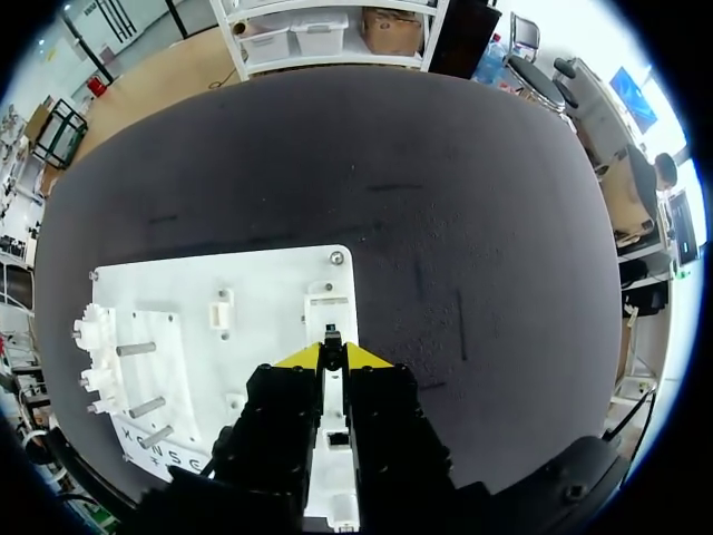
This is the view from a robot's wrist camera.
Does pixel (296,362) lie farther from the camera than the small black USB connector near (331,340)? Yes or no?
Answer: no
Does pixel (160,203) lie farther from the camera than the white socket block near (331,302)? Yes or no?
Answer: yes
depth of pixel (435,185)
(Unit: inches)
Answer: 7.2 in from the camera.
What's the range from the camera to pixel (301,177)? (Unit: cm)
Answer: Approximately 18.2 cm.
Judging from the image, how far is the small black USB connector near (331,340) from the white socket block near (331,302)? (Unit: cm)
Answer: approx 3.0 cm
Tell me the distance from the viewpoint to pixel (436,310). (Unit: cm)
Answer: 16.4 cm, roughly.
